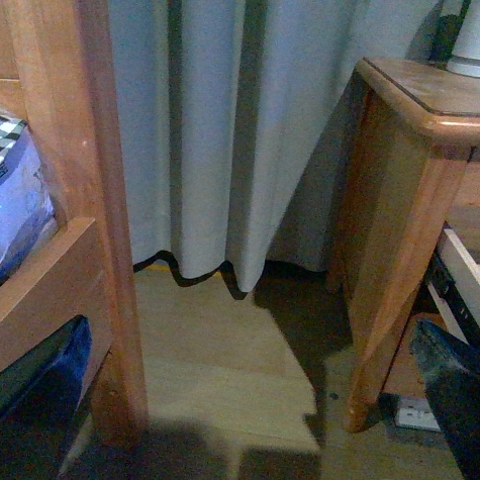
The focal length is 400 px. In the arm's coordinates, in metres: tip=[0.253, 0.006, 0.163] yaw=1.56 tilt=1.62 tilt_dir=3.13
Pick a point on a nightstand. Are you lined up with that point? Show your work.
Nightstand: at (395, 202)
Where the gripper would land if lowered vertically: below the picture
Error right in the picture: about 0.203 m
Error up in the picture: about 0.350 m
Picture right, in the arm's axes = (cos(yaw), sin(yaw)) = (cos(1.56), sin(1.56)) = (0.011, 1.000)
Picture up, in the arm's axes = (-sin(yaw), cos(yaw)) = (-1.000, 0.011)
Move = error right * picture right + error up * picture up = 0.203 * (0.011, 1.000) + 0.350 * (-1.000, 0.011) = (-0.348, 0.207) m
Goal = tip + move = (0.253, 0.006) + (-0.348, 0.207) = (-0.095, 0.213) m
Distance to move = sqrt((-0.348)^2 + 0.207^2) = 0.405 m
Lined up (within 0.02 m)? 0.405 >= 0.02, so no
